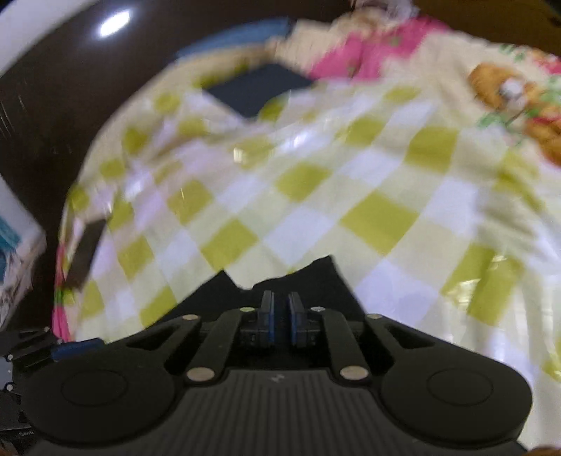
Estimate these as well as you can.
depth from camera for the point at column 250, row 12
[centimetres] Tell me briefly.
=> In this image, the depth of the point at column 250, row 12 is roughly 67.1 cm.
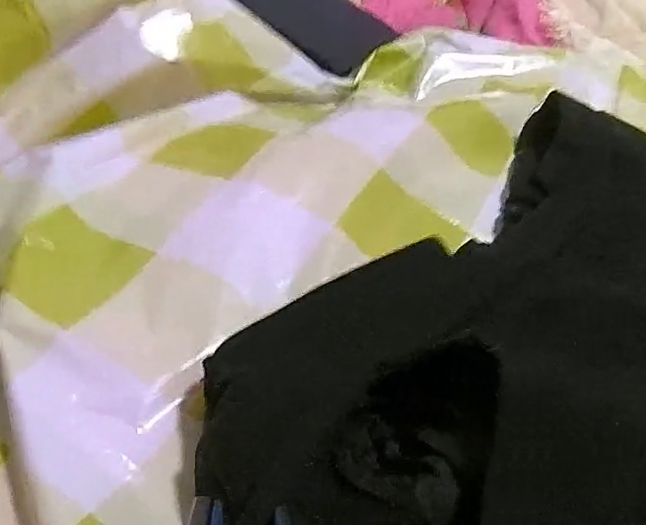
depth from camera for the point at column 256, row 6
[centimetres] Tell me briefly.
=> In this image, the depth of the point at column 256, row 6 is roughly 50.0 cm.
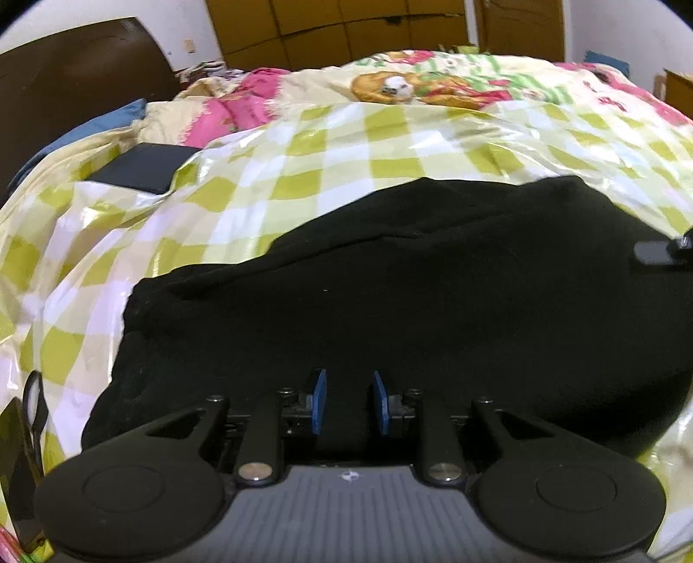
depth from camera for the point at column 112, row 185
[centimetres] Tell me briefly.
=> In this image, the depth of the point at column 112, row 185 is roughly 37.1 cm.
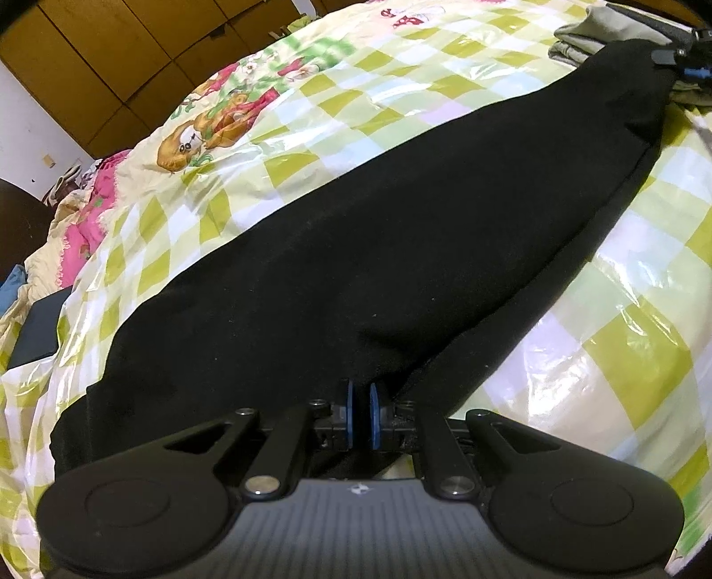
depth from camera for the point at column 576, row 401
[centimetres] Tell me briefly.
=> In this image, the depth of the point at column 576, row 401 is roughly 13.1 cm.
